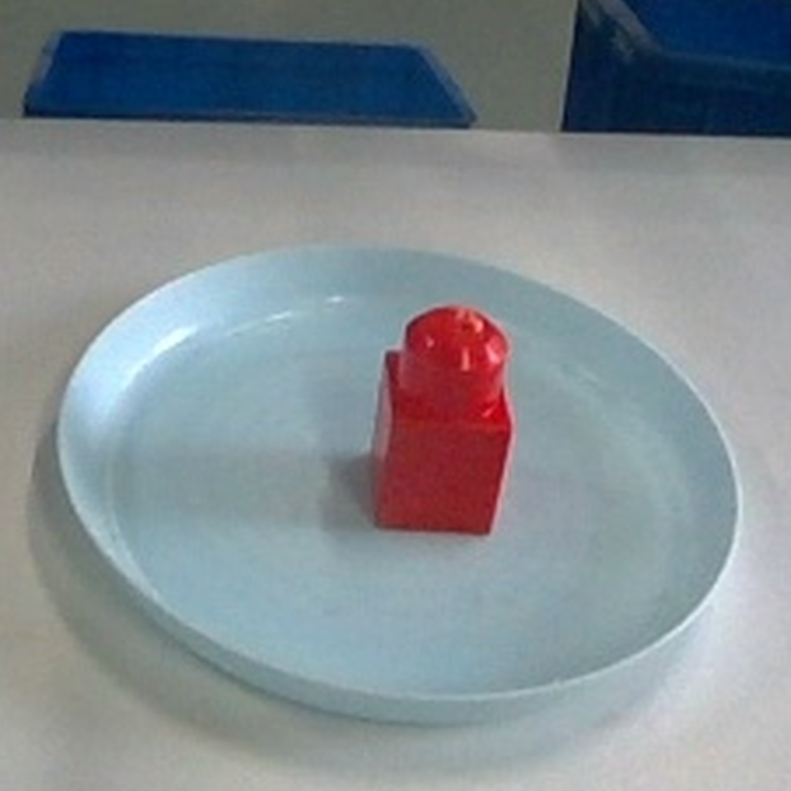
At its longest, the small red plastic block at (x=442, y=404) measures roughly 59 mm.
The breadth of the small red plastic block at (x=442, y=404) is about 33 mm.
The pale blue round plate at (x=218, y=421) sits 402 mm from the camera.
